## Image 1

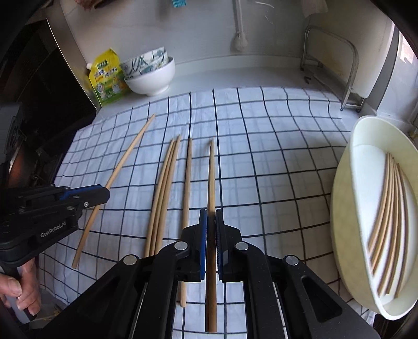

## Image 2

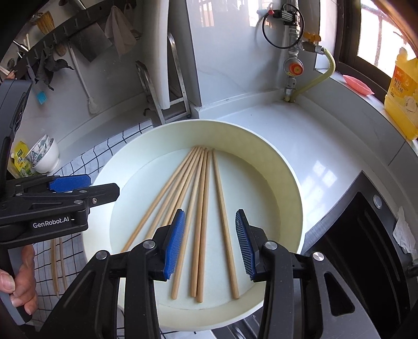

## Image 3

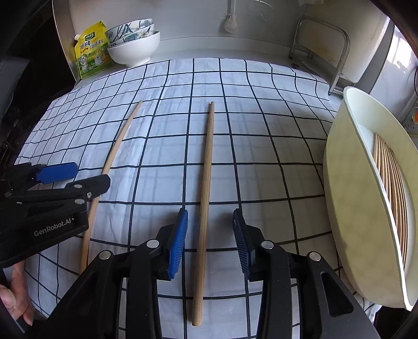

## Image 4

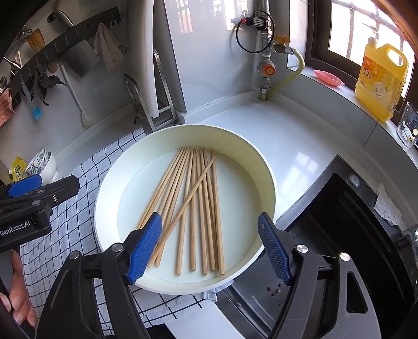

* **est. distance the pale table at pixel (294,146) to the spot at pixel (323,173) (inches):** 3.9
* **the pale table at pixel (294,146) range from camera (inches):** 14.0
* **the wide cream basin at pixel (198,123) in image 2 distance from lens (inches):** 10.0
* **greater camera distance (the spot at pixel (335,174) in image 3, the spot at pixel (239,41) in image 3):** spot at pixel (239,41) in image 3
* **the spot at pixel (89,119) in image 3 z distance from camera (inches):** 7.6
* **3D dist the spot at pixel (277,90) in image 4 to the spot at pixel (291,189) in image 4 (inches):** 13.1
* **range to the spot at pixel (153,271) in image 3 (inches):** 2.4
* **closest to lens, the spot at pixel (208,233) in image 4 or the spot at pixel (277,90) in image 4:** spot at pixel (208,233) in image 4
